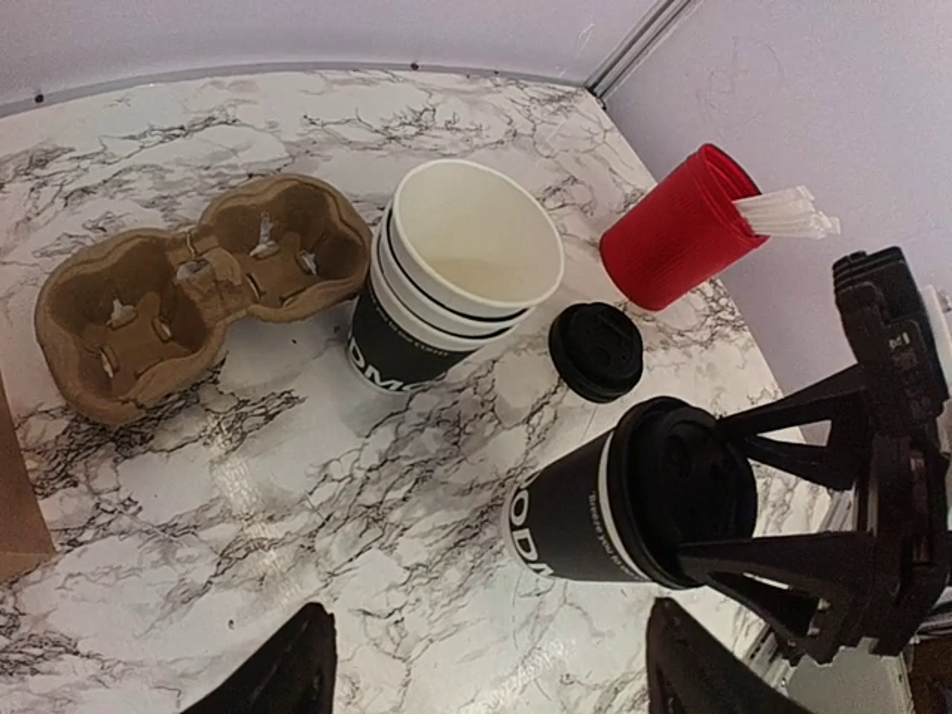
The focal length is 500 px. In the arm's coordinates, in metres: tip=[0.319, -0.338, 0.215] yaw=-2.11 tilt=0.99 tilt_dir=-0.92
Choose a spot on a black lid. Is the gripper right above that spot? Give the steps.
Black lid: pixel (597, 345)
Spot straight below the gripper: (313, 602)
Offset right in the image ≈ 0.202 m
Offset up in the image ≈ 0.201 m
Image right, in the arm's axes = (cos(yaw), sin(yaw)) = (cos(-2.11), sin(-2.11)) = (-0.513, -0.858)
Image up, in the arm's axes = (-sin(yaw), cos(yaw)) = (0.858, -0.513)
Move = offset right × image right + offset up × image up = 0.202 × (-0.513, -0.858) + 0.201 × (0.858, -0.513) = (0.069, -0.276) m
New position = tip + move = (0.319, -0.338) + (0.069, -0.276) = (0.388, -0.614) m
Length of the move = √(0.069² + (-0.276)²) = 0.284 m
Lined up (within 0.02 m)? 0.284 ≥ 0.02, so no
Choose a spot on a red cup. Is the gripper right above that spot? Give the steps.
Red cup: pixel (686, 231)
Spot straight below the gripper: (313, 602)
Offset right in the image ≈ 0.264 m
Offset up in the image ≈ 0.299 m
Image right, in the arm's axes = (cos(yaw), sin(yaw)) = (cos(-2.11), sin(-2.11)) = (-0.513, -0.858)
Image up, in the arm's axes = (-sin(yaw), cos(yaw)) = (0.858, -0.513)
Move = offset right × image right + offset up × image up = 0.264 × (-0.513, -0.858) + 0.299 × (0.858, -0.513) = (0.121, -0.380) m
New position = tip + move = (0.319, -0.338) + (0.121, -0.380) = (0.440, -0.718) m
Length of the move = √(0.121² + (-0.380)²) = 0.399 m
Lined up (within 0.02 m)? 0.399 ≥ 0.02, so no
